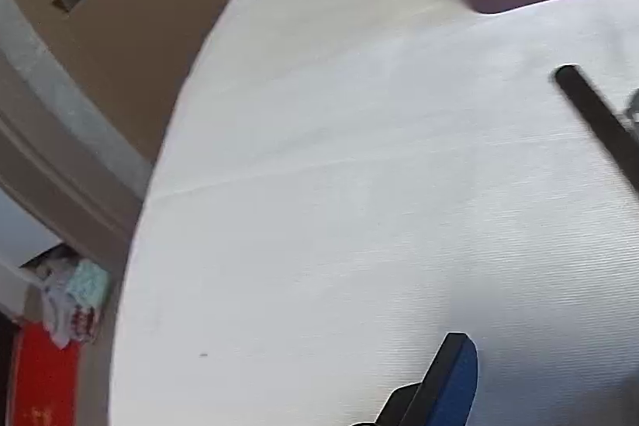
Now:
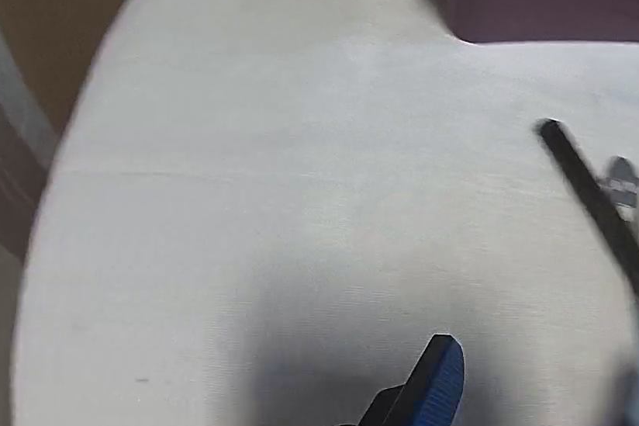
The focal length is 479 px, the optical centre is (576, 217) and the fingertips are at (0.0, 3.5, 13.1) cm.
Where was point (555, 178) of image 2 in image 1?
[573, 121]
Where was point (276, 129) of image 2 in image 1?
[314, 129]
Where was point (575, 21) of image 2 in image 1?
out of view
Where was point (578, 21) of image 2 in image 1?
out of view
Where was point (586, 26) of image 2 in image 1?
out of view
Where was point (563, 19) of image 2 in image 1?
out of view
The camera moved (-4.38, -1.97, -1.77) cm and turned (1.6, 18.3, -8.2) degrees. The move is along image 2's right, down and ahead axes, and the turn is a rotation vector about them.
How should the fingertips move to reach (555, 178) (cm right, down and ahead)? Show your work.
Same point in image 1: (573, 121)
Lens distortion: small
Without the rotation = (573, 121) rotated by (-1.6, -18.3, 8.2) degrees = (429, 120)
Disparity in x = 429 − 555 = -126 px
Pixels from centre = 429 − 576 = -147 px
Depth = (focal length × move right − pixels from centre × move ahead) ÷ disparity = (479 × (-4.38) − (-147) × (-1.77)) ÷ (-126) = (-2098.02 − 260.19) ÷ (-126) = -2358.21 ÷ (-126) = 18.7 cm
Right of the camera = (x − centre x) × depth ÷ focal length = (555 − 576) × 18.7 ÷ 479 = -0.8 cm
Down from the camera = (y − centre y) × depth ÷ focal length = (178 − 217) × 18.7 ÷ 479 = -1.5 cm
Offset = (right, down, depth) − fingertips = (-0.8, -1.5, 18.7) − (0.0, 3.5, 13.1) = (-0.8, -5.0, 5.6) cm
Would the fingertips close on that exact spot? no
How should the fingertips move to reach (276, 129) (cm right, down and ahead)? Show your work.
Same point in image 1: (314, 129)
Lens distortion: significant, but it mostly cancels in the depth
Without the rotation = (314, 129) rotated by (-1.6, -18.3, 8.2) degrees = (88, 61)
Disparity in x = 88 − 276 = -188 px
Pixels from centre = 88 − 576 = -488 px
Depth = (focal length × move right − pixels from centre × move ahead) ÷ disparity = (479 × (-4.38) − (-488) × (-1.77)) ÷ (-188) = (-2098.02 − 863.76) ÷ (-188) = -2961.78 ÷ (-188) = 15.8 cm
Right of the camera ≈ -11.7 cm
Down from the camera ≈ -3.4 cm
Offset = (right, down, depth) − fingertips = (-11.7, -3.4, 15.8) − (0.0, 3.5, 13.1) = (-11.7, -6.9, 2.7) cm
Would the fingertips close on that exact spot? no
